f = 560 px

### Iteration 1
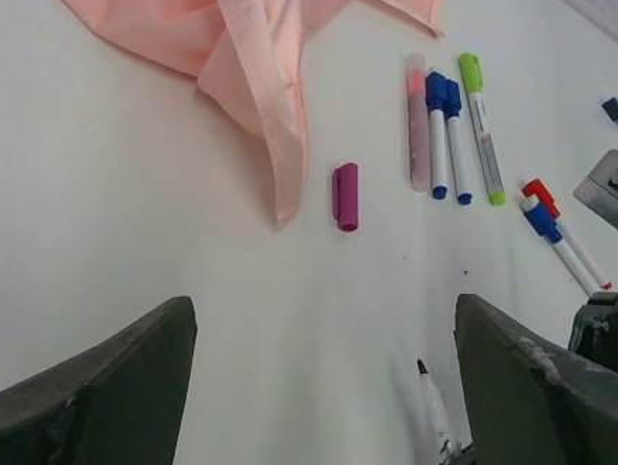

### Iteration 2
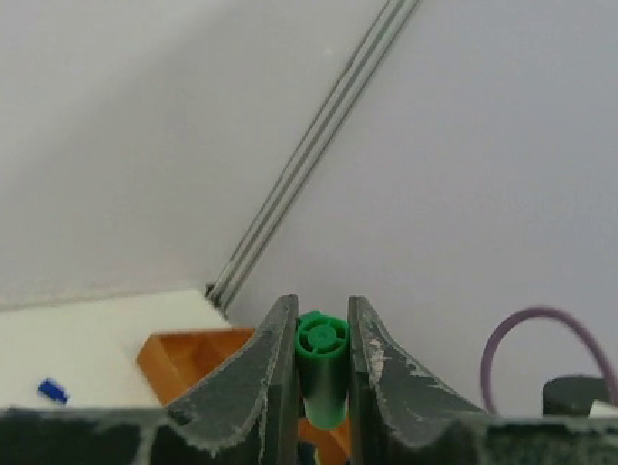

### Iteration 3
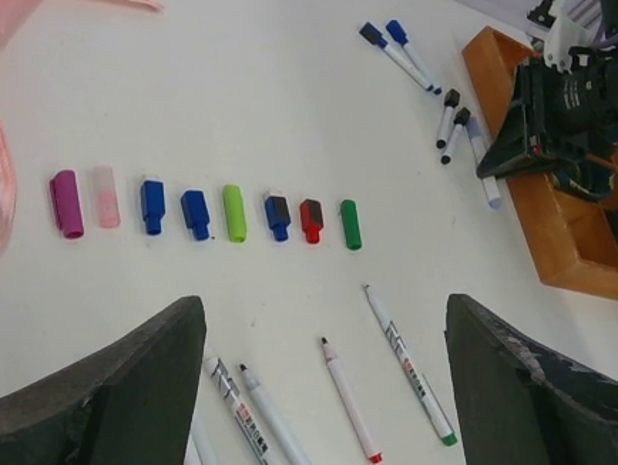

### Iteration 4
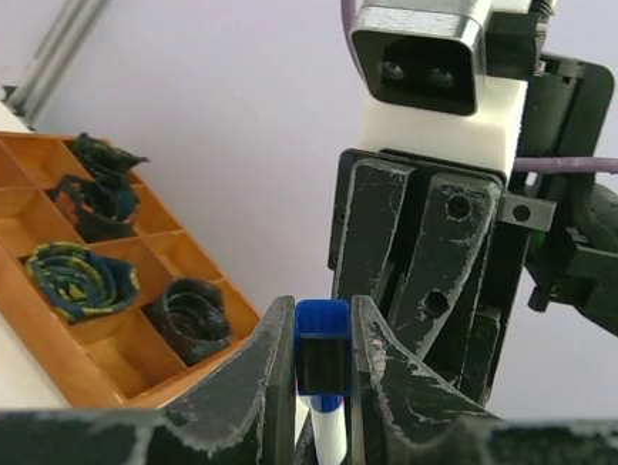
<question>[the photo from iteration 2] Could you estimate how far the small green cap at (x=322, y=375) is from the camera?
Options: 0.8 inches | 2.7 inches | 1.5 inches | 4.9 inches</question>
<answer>4.9 inches</answer>
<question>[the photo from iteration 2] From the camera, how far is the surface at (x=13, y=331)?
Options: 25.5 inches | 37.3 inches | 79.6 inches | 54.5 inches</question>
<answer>25.5 inches</answer>
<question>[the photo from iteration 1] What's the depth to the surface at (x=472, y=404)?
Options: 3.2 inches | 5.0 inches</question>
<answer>5.0 inches</answer>
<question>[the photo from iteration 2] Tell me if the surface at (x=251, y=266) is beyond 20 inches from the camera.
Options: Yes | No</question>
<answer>Yes</answer>
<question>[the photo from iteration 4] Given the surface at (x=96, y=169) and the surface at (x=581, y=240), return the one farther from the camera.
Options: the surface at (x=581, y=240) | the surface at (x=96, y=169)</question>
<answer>the surface at (x=96, y=169)</answer>
